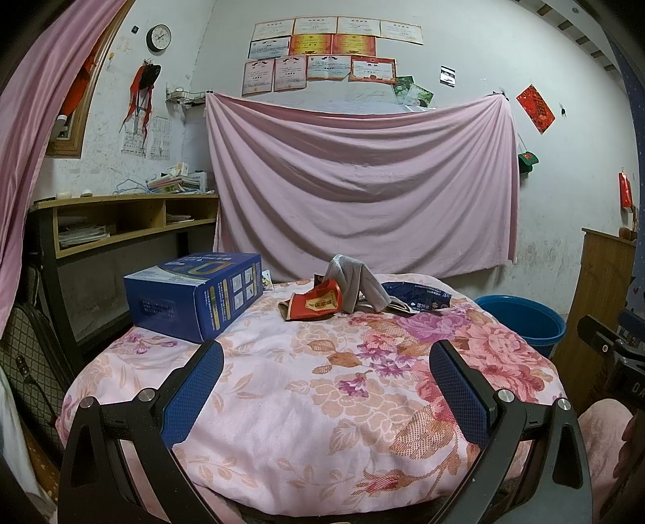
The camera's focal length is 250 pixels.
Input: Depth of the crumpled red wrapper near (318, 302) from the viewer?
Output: I'd estimate 35 centimetres.
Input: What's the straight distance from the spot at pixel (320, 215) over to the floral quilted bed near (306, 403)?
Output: About 116 centimetres.
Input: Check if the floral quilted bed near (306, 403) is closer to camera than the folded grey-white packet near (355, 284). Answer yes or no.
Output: Yes
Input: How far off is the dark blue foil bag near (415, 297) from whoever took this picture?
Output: It's roughly 37 centimetres from the lens.
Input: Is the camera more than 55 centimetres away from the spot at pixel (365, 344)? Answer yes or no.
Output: No
